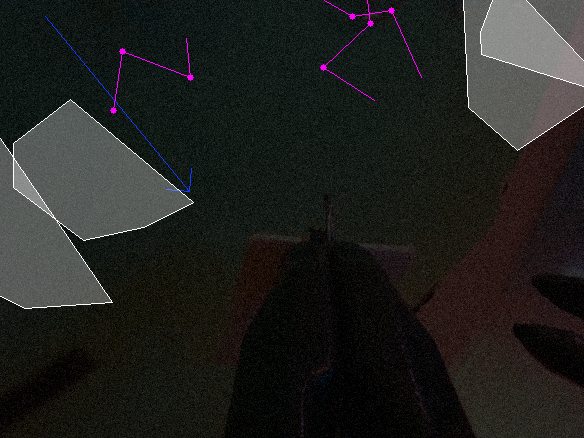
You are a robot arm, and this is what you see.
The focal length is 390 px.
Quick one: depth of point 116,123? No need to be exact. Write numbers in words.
eleven centimetres
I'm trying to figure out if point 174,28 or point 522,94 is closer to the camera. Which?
point 174,28
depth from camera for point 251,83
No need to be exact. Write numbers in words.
fourteen centimetres
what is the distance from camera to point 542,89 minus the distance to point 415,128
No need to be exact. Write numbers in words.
twenty-one centimetres
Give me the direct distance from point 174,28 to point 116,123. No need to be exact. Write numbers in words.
three centimetres
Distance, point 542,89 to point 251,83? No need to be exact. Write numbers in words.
forty-seven centimetres
